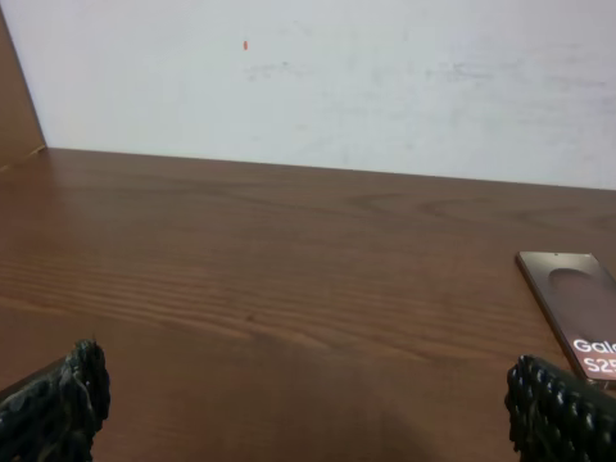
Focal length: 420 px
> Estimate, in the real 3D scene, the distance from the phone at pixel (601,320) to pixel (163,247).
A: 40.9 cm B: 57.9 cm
A: 40.9 cm
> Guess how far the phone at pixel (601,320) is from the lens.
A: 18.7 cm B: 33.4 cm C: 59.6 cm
B: 33.4 cm
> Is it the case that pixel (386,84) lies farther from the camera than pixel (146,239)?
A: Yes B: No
A: Yes
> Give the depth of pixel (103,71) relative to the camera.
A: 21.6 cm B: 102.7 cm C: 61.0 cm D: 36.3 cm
C: 61.0 cm
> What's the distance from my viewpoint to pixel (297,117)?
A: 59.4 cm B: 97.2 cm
A: 59.4 cm
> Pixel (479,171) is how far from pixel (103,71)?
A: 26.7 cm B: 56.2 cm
B: 56.2 cm
